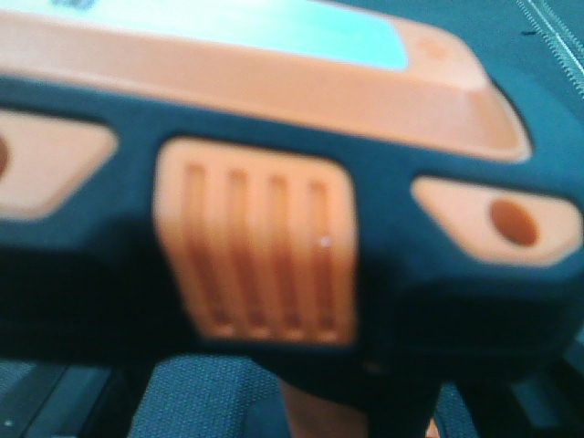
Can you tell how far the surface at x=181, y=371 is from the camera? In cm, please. The depth of the surface at x=181, y=371 is 21.8 cm.
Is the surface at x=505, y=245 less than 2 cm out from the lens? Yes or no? no
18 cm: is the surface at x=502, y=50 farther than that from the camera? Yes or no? yes
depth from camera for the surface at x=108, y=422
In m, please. Along the camera's viewing axis, the surface at x=108, y=422 is 0.071 m out.
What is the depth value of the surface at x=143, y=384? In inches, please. The depth of the surface at x=143, y=384 is 3.5 in.
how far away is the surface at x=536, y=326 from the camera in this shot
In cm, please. The camera sees the surface at x=536, y=326 at a depth of 4.7 cm.
